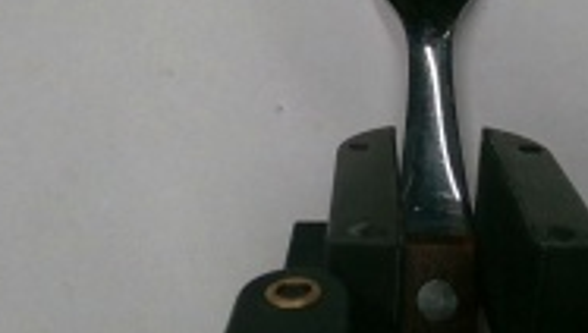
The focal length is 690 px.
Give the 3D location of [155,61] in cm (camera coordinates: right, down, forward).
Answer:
(-2.5, -1.9, 12.8)

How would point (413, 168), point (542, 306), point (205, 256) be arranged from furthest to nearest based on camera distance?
point (205, 256), point (413, 168), point (542, 306)

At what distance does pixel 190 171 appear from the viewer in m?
0.119

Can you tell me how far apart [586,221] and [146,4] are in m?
0.095

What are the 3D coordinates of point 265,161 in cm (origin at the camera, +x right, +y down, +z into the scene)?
(-0.4, -0.1, 11.8)

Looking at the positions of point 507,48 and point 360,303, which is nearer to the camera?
point 360,303

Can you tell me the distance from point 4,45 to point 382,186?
0.086 meters

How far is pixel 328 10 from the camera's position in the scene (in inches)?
5.05

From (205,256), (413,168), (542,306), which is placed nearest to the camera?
(542,306)

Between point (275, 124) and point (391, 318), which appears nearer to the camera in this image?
point (391, 318)

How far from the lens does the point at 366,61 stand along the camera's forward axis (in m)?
0.122

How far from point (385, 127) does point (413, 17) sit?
2.4cm

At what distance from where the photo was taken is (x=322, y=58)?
125 millimetres

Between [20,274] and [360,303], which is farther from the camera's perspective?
[20,274]

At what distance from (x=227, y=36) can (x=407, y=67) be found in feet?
0.114

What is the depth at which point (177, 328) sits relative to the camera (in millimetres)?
109

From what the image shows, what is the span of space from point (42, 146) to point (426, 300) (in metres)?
0.076

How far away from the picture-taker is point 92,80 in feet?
0.421

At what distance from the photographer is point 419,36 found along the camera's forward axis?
11.6 cm

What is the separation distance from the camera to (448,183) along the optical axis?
89 millimetres

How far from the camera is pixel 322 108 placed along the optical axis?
0.121 meters

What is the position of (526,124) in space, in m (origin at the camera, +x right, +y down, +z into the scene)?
(0.040, -0.007, 0.115)

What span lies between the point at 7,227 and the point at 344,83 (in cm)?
6.1
